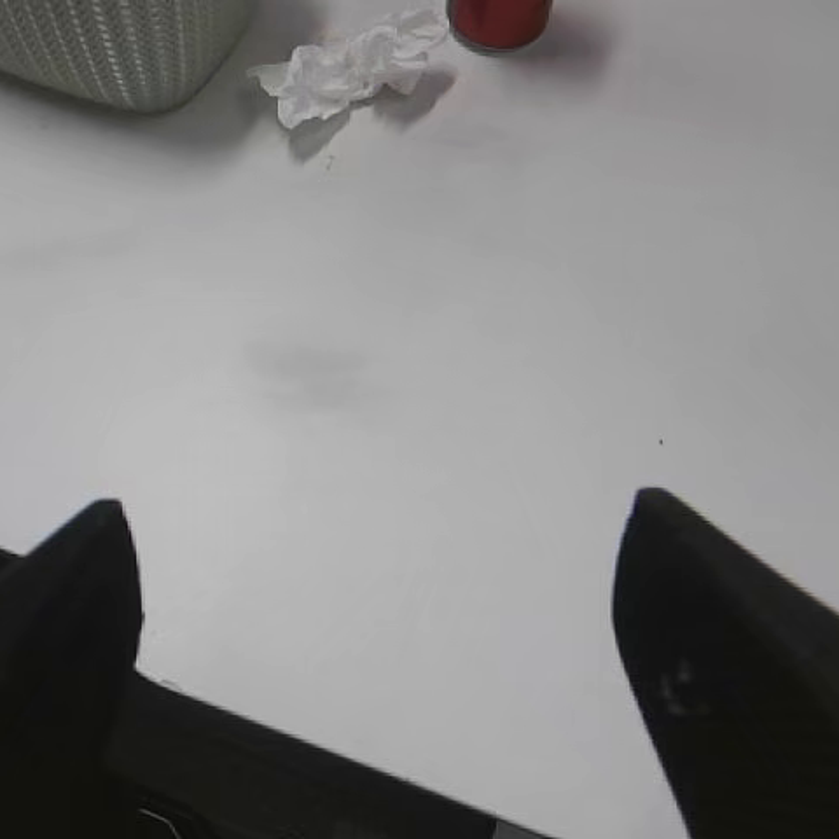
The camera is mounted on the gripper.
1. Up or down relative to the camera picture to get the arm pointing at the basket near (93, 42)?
Up.
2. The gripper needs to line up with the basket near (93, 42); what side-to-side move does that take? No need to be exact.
12 centimetres left.
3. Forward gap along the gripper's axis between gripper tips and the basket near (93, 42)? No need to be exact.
30 centimetres.
